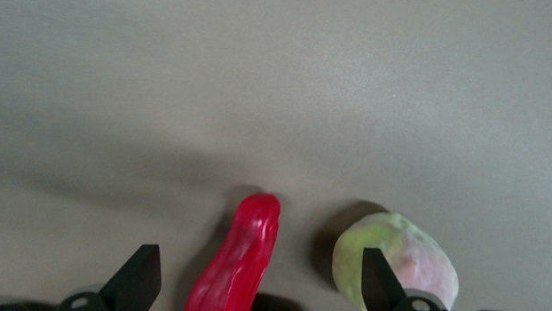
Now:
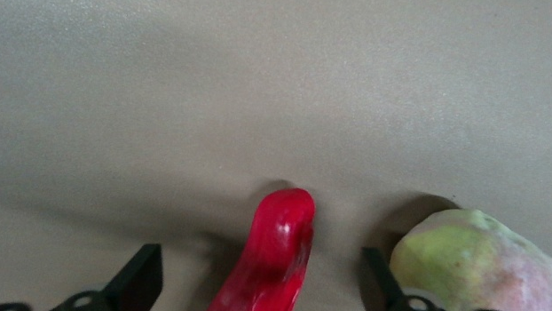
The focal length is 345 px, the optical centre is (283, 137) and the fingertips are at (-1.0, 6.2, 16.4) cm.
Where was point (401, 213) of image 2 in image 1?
[344, 214]
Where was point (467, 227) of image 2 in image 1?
[387, 226]
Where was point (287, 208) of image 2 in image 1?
[260, 208]
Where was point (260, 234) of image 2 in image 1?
[240, 226]
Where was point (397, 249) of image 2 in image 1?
[339, 240]
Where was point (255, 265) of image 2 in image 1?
[234, 250]
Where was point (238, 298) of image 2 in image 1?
[221, 272]
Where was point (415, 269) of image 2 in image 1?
[349, 256]
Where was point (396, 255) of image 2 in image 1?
[338, 245]
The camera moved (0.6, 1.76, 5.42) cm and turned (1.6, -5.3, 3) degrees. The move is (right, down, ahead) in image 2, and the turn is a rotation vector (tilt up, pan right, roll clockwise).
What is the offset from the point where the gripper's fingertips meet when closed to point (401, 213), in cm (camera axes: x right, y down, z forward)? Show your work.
Match in image 1: (344, 214)
Lens distortion: small
With the camera's turn undone = (344, 214) rotated by (-1.6, 5.3, -3) degrees = (382, 222)
Parallax in x = 382 - 401 = -19 px
Pixels from centre = 382 - 283 = 99 px
Depth = (focal length * move right - pixels from centre * move ahead) / parallax = (345 * 0.6 - 99 * 5.42) / (-19) = (207 - 536.58) / (-19) = -329.58 / (-19) = 17.3 cm
Right of the camera = (x - centre x) * depth / focal length = (401 - 283) * 17.3 / 345 = 5.9 cm
Down from the camera = (y - centre y) * depth / focal length = (213 - 137) * 17.3 / 345 = 3.8 cm
Offset = (right, down, depth) - fingertips = (5.9, 3.8, 17.3) - (-1.0, 6.2, 16.4) = (6.9, -2.4, 0.9) cm
Would the fingertips close on that exact spot? no
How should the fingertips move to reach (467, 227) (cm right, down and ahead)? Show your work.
Match in image 1: (387, 226)
Lens distortion: small
With the camera's turn undone = (387, 226) rotated by (-1.6, 5.3, -3) degrees = (429, 233)
Parallax in x = 429 - 467 = -38 px
Pixels from centre = 429 - 283 = 146 px
Depth = (focal length * move right - pixels from centre * move ahead) / parallax = (345 * 0.6 - 146 * 5.42) / (-38) = (207 - 791.32) / (-38) = -584.32 / (-38) = 15.4 cm
Right of the camera = (x - centre x) * depth / focal length = (467 - 283) * 15.4 / 345 = 8.2 cm
Down from the camera = (y - centre y) * depth / focal length = (227 - 137) * 15.4 / 345 = 4.0 cm
Offset = (right, down, depth) - fingertips = (8.2, 4.0, 15.4) - (-1.0, 6.2, 16.4) = (9.2, -2.2, -1.0) cm
Would the fingertips close on that exact spot? no
